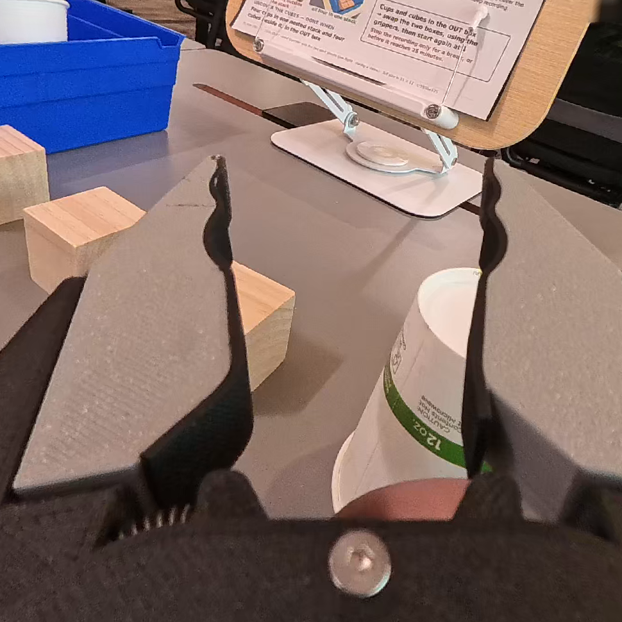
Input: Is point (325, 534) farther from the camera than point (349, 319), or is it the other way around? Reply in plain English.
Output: Comparing how far point (325, 534) and point (349, 319) are from the camera, the farther is point (349, 319).
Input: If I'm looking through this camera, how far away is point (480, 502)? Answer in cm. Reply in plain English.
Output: From the lens, point (480, 502) is about 6.2 cm away.
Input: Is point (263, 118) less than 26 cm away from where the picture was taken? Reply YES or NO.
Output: NO
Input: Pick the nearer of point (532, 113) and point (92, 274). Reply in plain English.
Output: In the comparison between point (532, 113) and point (92, 274), the closer to the camera is point (92, 274).
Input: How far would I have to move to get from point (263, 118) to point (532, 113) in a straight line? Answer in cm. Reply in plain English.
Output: The Euclidean distance from point (263, 118) to point (532, 113) measures 36.0 cm.
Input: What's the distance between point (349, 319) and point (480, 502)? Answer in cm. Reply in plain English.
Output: The estimated distance from point (480, 502) to point (349, 319) is 29.1 cm.
